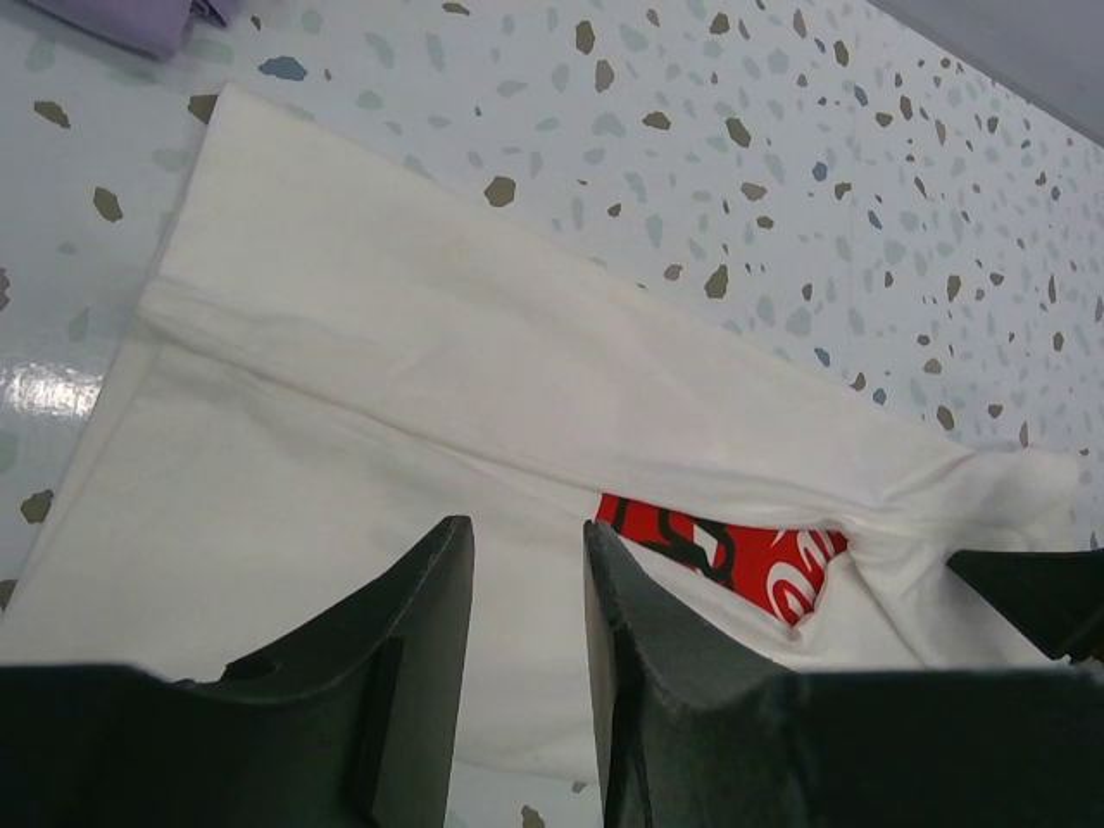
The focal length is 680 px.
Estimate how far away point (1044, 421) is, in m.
0.540
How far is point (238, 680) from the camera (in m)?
0.065
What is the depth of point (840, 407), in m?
0.431
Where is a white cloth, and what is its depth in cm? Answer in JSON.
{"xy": [363, 361], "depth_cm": 29.9}
